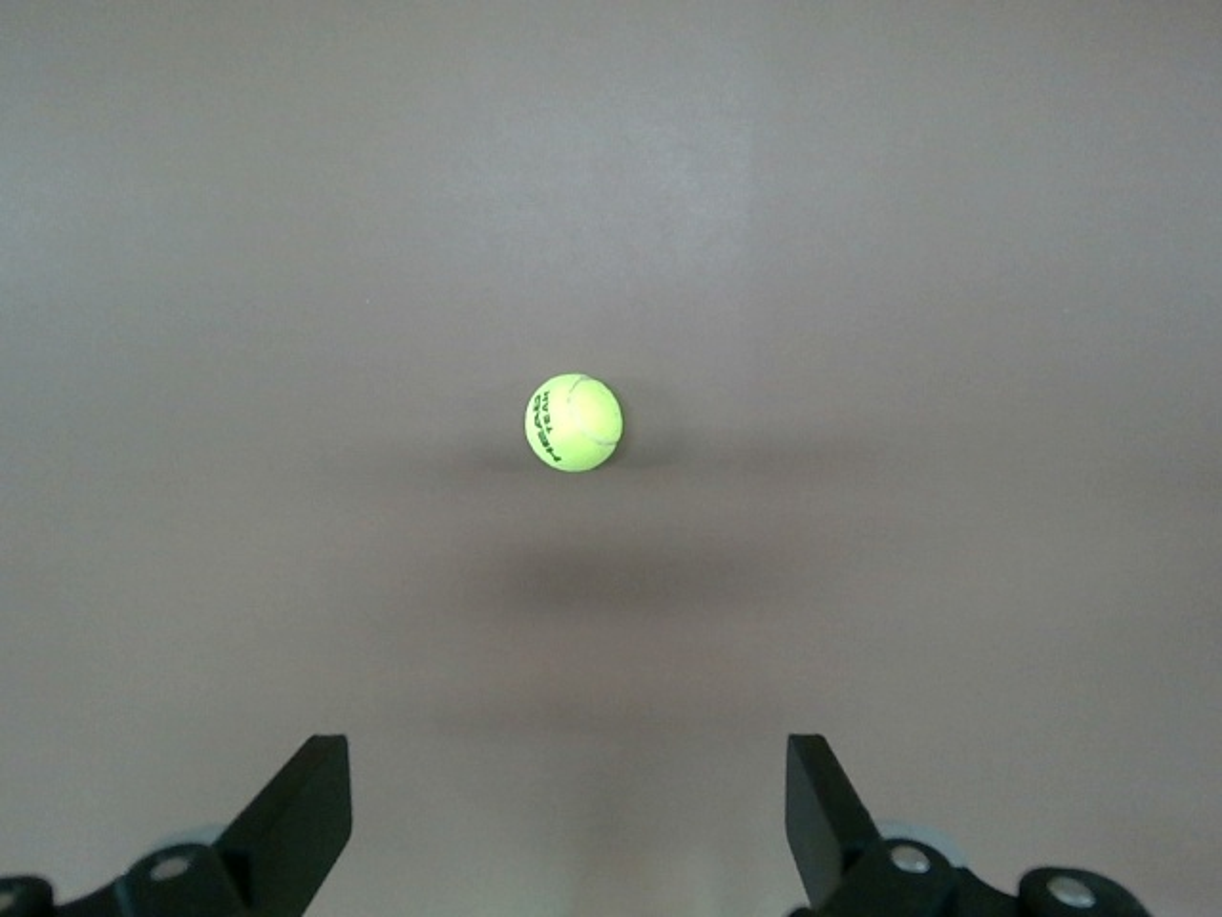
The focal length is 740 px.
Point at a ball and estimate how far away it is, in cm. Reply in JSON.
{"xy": [573, 423], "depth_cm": 48.5}
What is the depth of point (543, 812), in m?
0.611
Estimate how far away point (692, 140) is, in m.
0.499
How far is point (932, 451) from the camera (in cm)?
54.1
